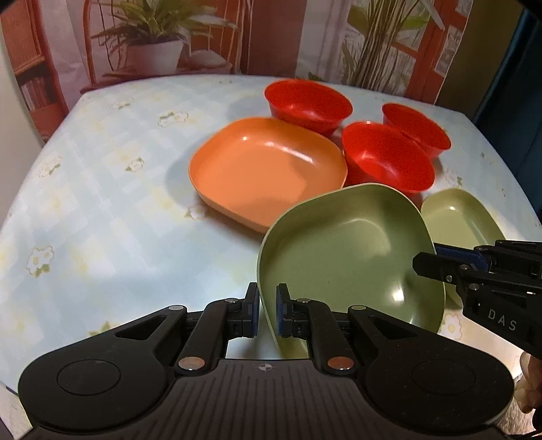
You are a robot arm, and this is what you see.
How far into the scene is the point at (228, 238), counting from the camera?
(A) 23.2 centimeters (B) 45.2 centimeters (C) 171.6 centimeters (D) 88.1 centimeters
A
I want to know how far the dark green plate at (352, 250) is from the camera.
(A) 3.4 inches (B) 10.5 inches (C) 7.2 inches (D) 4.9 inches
C
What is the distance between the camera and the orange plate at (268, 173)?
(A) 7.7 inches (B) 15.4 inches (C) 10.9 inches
C
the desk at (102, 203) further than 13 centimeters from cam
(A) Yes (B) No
A
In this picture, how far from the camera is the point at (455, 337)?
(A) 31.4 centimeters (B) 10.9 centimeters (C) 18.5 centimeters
C
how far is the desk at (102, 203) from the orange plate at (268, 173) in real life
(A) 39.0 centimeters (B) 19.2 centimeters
B
